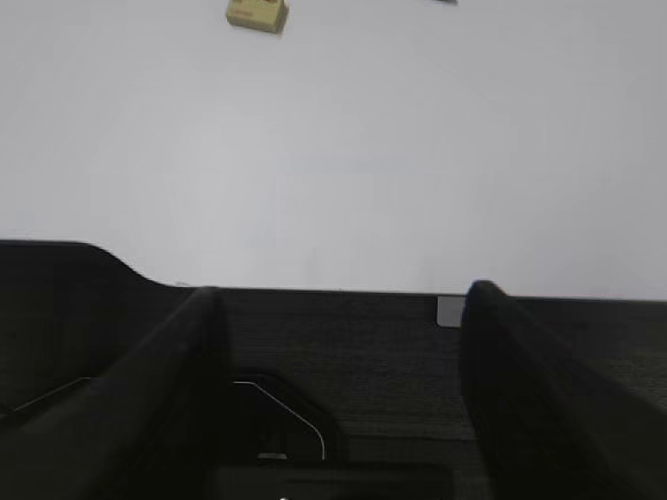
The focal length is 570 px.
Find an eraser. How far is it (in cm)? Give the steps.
Location: (255, 9)
Edge pixels: (230, 4), (286, 16)
Apparent size = √((286 − 230)² + (16 − 4)²) = 57 px
Physical size ≈ 3.5 cm
Depth = focal length × physical size ÷ apparent size = 570 × 3.5 ÷ 57 = 35.0 cm
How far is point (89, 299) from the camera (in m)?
1.01
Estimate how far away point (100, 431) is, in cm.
7.0
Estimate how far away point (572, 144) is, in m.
0.33
